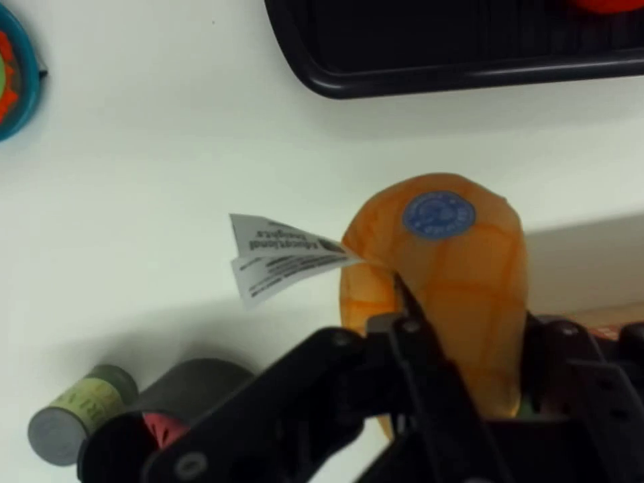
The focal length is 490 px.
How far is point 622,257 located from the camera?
0.307 m

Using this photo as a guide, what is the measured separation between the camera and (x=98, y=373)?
378 millimetres

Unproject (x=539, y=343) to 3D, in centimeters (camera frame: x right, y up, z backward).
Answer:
(5.4, -2.5, -11.8)

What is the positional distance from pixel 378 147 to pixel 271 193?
0.259ft

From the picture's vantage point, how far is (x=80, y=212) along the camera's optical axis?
36.5cm

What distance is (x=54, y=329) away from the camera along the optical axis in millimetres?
390

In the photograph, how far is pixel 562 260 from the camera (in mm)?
314

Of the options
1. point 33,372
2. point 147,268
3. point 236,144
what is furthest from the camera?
point 33,372

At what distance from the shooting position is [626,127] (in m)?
0.291

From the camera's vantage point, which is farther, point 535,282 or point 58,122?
point 58,122

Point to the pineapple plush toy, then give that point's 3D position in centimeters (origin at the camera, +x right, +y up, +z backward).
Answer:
(445,261), at (3.6, -0.6, -14.3)

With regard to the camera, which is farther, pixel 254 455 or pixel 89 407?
pixel 89 407

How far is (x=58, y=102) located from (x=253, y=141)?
138 millimetres

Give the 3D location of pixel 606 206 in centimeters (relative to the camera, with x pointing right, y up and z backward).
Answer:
(18.1, 2.2, -30.2)

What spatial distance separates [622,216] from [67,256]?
1.263 ft

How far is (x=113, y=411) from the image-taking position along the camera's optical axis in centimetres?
35.4

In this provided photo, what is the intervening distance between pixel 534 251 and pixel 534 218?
23 millimetres

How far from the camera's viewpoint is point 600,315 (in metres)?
0.306
